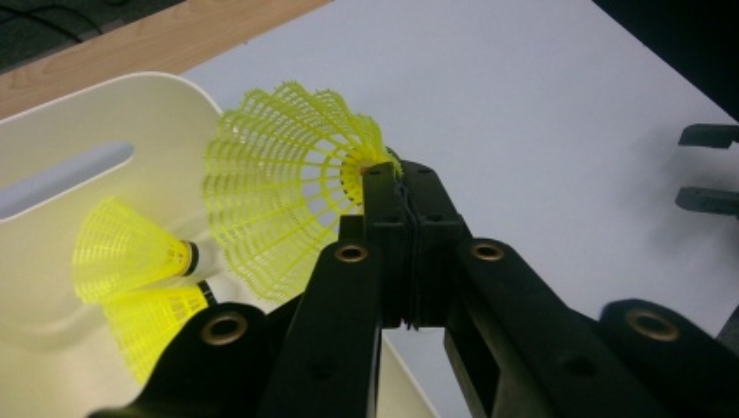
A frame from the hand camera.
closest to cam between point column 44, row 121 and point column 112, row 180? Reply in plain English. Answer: Looking at point column 44, row 121 and point column 112, row 180, the camera sits closer to point column 44, row 121.
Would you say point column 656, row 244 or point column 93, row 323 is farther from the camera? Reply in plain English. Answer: Checking point column 656, row 244 against point column 93, row 323, the farther from the camera turns out to be point column 656, row 244.
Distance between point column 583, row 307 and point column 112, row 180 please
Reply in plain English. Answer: The real-world distance between point column 583, row 307 and point column 112, row 180 is approximately 38.0 centimeters.
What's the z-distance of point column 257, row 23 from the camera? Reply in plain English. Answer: The picture puts point column 257, row 23 at a depth of 41.8 centimeters.
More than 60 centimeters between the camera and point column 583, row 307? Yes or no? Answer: no
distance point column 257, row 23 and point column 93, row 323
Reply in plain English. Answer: The distance from point column 257, row 23 to point column 93, row 323 is 33.3 centimeters.
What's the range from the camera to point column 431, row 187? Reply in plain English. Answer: The picture puts point column 431, row 187 at a depth of 10.8 centimeters.
